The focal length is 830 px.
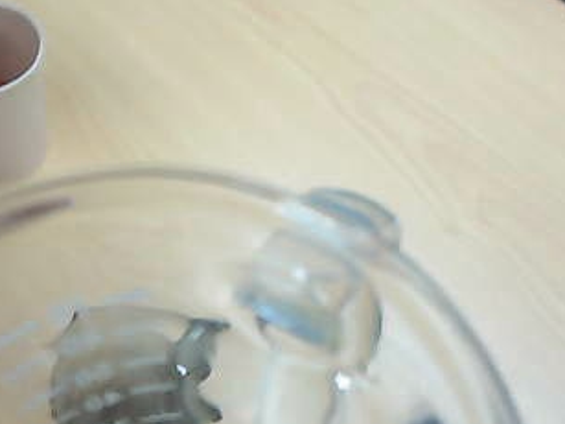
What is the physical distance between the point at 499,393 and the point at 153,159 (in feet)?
0.807

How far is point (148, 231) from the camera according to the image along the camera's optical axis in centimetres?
50.0

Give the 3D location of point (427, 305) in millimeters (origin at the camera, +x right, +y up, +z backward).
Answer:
(83, -53, -489)

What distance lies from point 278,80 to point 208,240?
0.459ft

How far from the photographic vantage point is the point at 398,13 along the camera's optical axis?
62.6 cm

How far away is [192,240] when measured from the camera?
1.640 ft

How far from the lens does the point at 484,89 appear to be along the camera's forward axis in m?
0.588

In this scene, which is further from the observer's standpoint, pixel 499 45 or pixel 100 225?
pixel 499 45

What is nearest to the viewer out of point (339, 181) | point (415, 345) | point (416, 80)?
point (415, 345)

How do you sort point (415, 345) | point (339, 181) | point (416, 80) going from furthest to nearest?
point (416, 80), point (339, 181), point (415, 345)

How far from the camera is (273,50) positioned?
23.40 inches

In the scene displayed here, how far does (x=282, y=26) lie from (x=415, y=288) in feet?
0.745

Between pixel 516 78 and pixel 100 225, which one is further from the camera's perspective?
pixel 516 78

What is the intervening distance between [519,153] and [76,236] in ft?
0.953

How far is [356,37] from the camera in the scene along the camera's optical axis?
60.8 centimetres

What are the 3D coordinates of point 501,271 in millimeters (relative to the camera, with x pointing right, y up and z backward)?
(129, -35, -504)

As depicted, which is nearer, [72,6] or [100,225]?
[100,225]

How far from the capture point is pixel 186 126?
549mm

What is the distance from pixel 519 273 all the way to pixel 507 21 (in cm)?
22.2

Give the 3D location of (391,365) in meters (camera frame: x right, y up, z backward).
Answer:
(0.059, -0.083, -0.470)

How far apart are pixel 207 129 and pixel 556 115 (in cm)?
24.1

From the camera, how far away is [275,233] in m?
0.507

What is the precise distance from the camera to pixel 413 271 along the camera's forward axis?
49.9cm
